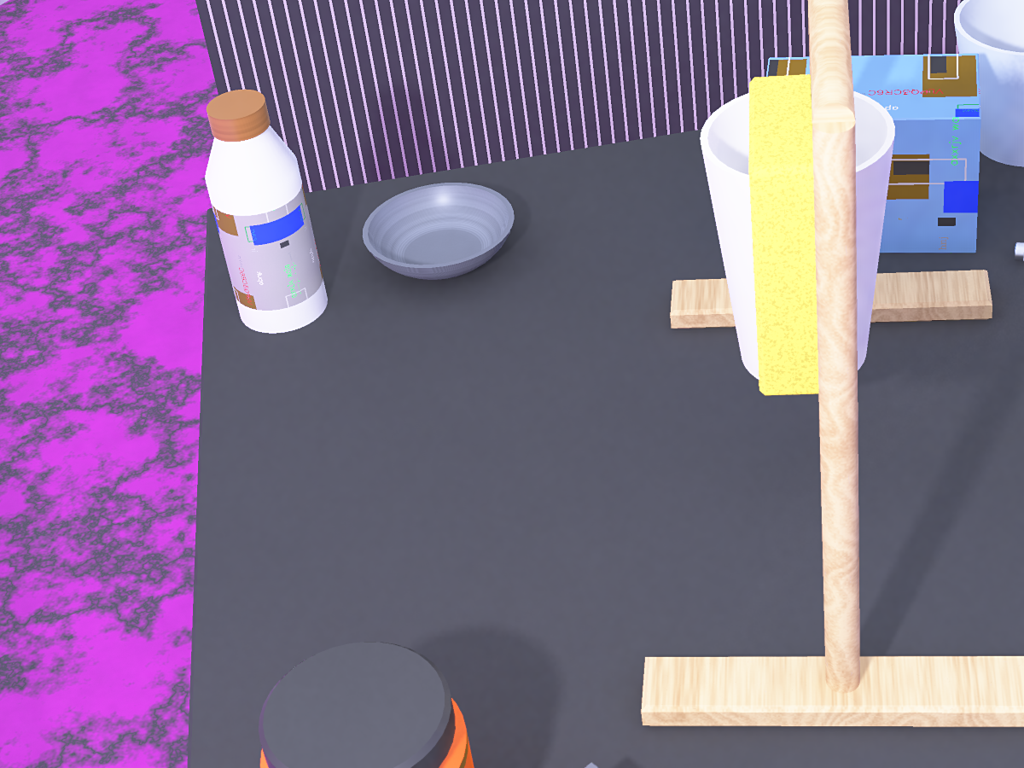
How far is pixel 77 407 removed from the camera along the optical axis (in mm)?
2435

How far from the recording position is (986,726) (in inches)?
29.10

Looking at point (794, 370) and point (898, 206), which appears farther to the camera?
point (898, 206)

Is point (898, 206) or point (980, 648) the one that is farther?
point (898, 206)

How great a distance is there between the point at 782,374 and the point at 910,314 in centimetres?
27.4

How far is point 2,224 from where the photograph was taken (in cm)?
281.8

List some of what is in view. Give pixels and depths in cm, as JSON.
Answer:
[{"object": "bottle", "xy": [262, 217], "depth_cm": 96.4}]

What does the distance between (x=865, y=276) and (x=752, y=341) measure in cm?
5.9

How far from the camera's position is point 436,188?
1064mm

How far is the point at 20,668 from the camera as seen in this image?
2.070m

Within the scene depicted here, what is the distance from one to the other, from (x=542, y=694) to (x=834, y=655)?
0.124 meters

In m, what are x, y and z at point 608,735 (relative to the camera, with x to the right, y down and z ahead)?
(0.039, 0.142, 0.761)

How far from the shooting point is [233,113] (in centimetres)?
94.4

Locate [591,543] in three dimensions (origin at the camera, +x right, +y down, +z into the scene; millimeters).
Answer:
(36, 72, 851)

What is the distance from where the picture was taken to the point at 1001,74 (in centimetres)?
100.9

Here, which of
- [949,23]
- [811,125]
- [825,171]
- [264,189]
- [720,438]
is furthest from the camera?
[949,23]

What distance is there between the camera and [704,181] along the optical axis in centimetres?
107.6

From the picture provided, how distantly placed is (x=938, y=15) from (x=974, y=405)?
57.3 cm
